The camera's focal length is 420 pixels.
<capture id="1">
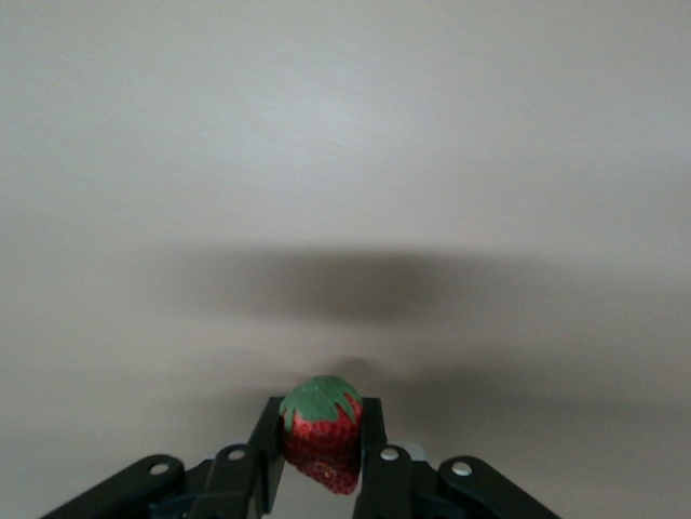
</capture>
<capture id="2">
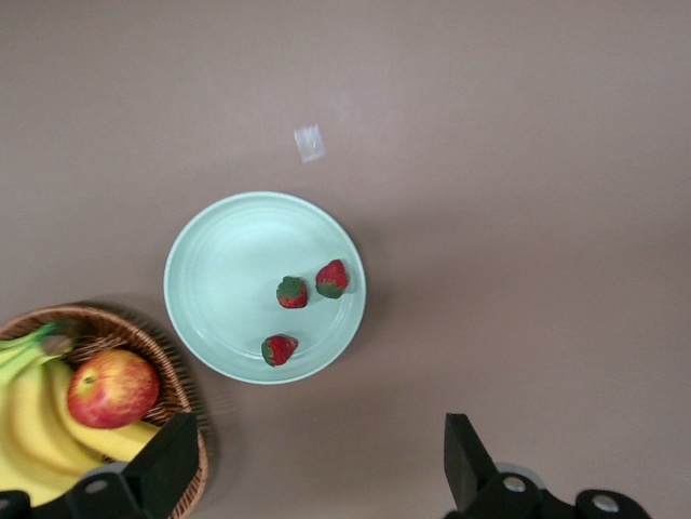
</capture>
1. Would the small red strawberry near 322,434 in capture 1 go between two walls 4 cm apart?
yes
